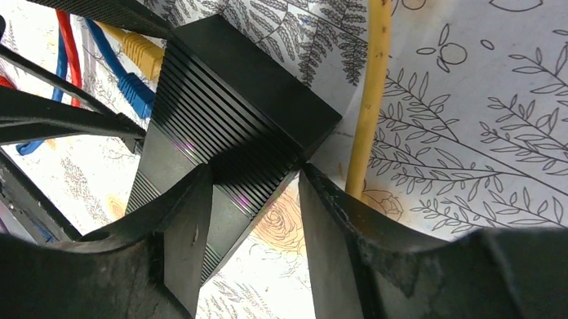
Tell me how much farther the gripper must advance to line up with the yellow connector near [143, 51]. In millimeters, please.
48

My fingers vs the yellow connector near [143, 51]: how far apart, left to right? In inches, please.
2.0 left

